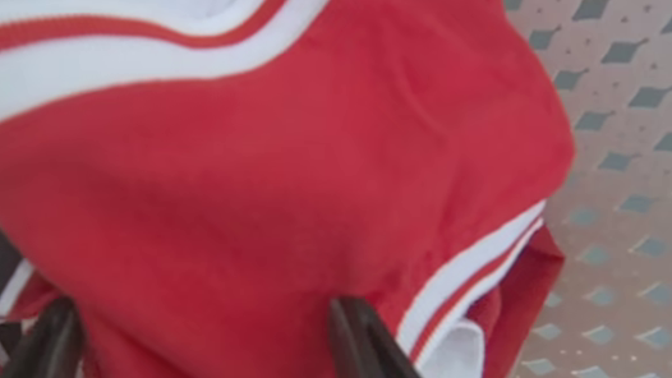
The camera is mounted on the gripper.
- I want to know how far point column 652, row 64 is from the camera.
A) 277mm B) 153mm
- B
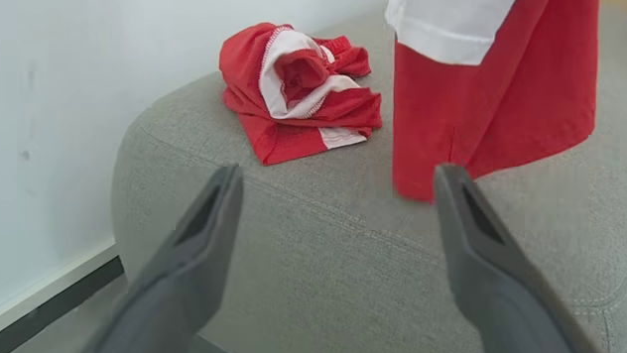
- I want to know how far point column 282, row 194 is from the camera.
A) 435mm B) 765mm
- A
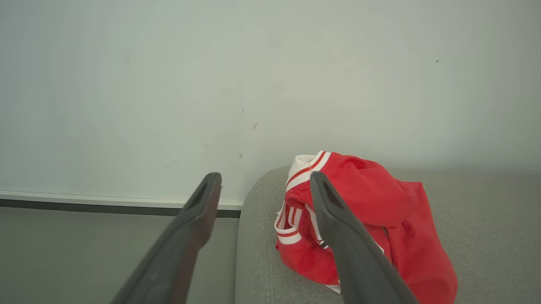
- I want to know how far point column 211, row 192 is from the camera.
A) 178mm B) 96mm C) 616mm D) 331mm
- B
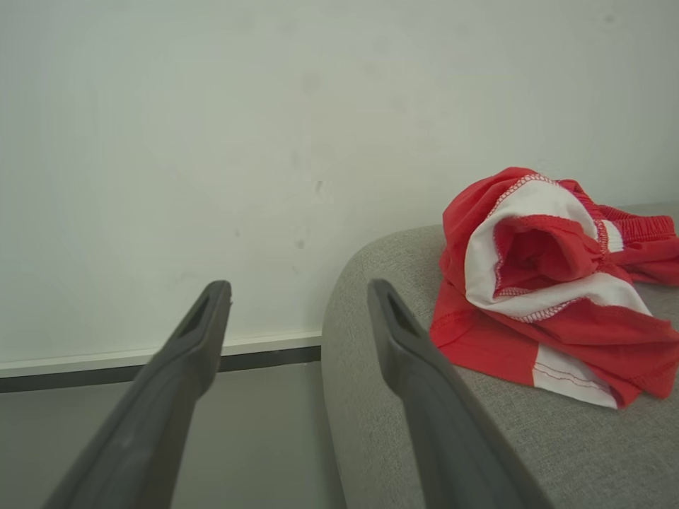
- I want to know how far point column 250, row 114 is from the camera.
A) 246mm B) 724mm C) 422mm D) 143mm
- C
